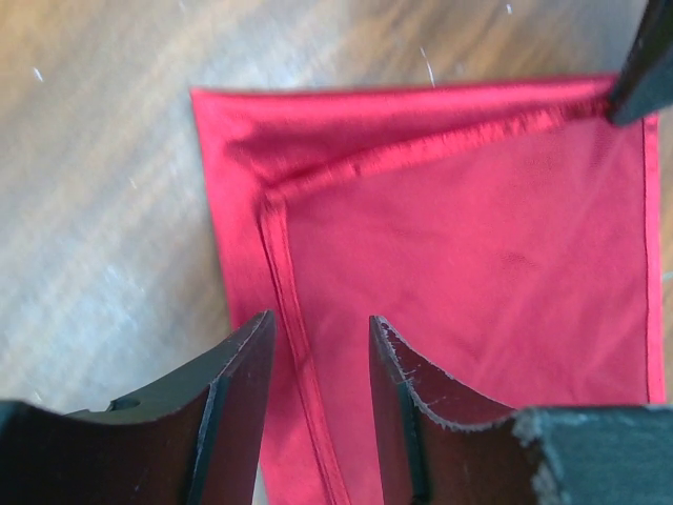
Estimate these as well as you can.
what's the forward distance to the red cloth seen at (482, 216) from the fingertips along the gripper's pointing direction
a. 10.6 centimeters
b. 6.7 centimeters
b
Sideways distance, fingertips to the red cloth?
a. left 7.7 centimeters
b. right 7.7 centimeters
b
